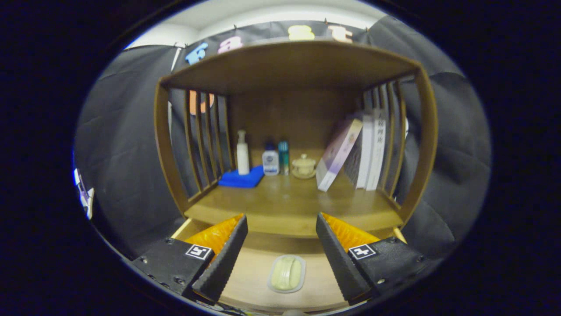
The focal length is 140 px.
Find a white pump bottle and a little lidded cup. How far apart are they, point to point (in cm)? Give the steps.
White pump bottle: at (242, 153), depth: about 51.9 cm
Little lidded cup: at (303, 166), depth: about 46.6 cm
Gap in the image plane: about 22.9 cm
Depth gap = 51.9 - 46.6 = 5.3 cm
Distance = sqrt(gap in the image plane^2 + depth gap^2) = sqrt(22.9^2 + 5.3^2) = 23.5 cm
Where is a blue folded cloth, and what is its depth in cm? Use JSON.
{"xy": [242, 178], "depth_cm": 45.5}
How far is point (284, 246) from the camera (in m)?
0.311
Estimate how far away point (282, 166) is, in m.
0.535
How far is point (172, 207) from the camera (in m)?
0.810
